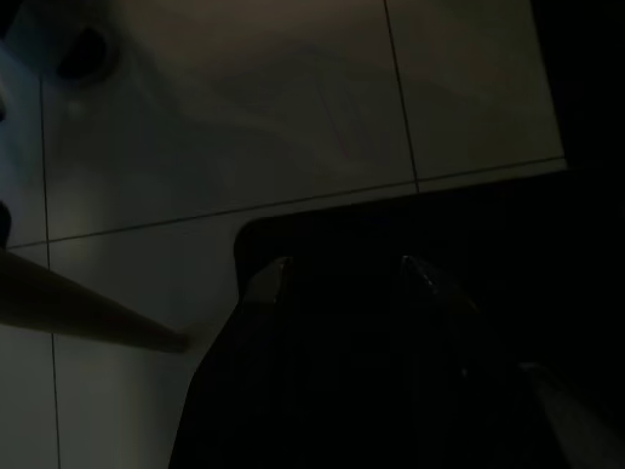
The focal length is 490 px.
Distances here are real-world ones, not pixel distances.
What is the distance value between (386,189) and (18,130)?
0.571 m

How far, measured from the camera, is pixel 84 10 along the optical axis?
2.518ft

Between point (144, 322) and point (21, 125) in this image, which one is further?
point (21, 125)

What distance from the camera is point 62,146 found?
28.61 inches

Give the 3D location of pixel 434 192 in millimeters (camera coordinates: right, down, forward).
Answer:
(148, -51, 590)

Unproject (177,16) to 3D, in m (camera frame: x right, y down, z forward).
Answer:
(-0.209, -0.338, 0.739)

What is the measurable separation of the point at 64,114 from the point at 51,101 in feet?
0.111

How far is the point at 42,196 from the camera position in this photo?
717 mm

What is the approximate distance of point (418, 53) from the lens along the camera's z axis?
617 mm

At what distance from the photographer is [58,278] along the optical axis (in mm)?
363

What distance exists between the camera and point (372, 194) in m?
0.606

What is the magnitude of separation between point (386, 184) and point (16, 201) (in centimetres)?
54.9

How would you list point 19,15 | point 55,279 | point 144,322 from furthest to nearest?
point 19,15 → point 144,322 → point 55,279

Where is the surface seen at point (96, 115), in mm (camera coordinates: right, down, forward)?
(-328, -180, 728)

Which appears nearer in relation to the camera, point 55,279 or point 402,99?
point 55,279

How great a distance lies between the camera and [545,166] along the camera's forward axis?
0.567m

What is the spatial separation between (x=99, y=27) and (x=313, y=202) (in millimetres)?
465

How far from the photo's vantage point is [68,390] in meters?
0.662

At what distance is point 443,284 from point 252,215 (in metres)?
0.556

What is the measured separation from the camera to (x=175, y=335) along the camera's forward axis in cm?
60.8

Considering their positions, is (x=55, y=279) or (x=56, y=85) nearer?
(x=55, y=279)

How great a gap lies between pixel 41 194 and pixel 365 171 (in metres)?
0.482

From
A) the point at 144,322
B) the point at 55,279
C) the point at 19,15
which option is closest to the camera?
the point at 55,279
